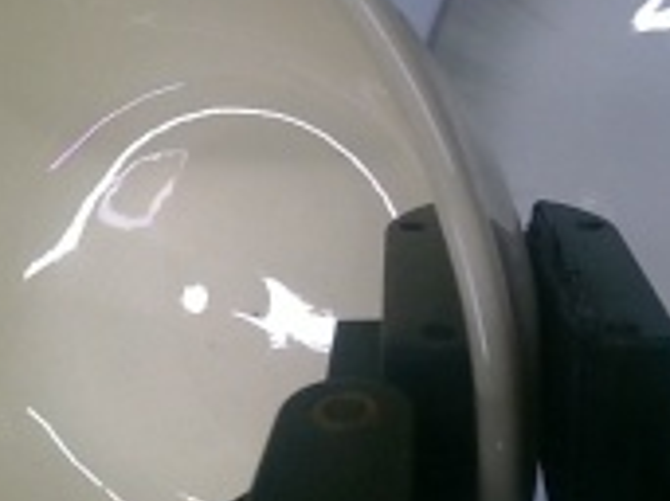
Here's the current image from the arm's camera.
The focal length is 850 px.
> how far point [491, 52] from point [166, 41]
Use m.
0.094 m
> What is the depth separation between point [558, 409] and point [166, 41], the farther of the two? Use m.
0.076 m
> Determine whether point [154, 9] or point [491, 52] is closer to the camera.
point [154, 9]
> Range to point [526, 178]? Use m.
0.223 m
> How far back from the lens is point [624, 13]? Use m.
0.214 m
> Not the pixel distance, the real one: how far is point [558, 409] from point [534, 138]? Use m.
0.153 m
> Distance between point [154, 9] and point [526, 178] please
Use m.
0.114 m
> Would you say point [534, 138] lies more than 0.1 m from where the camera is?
yes
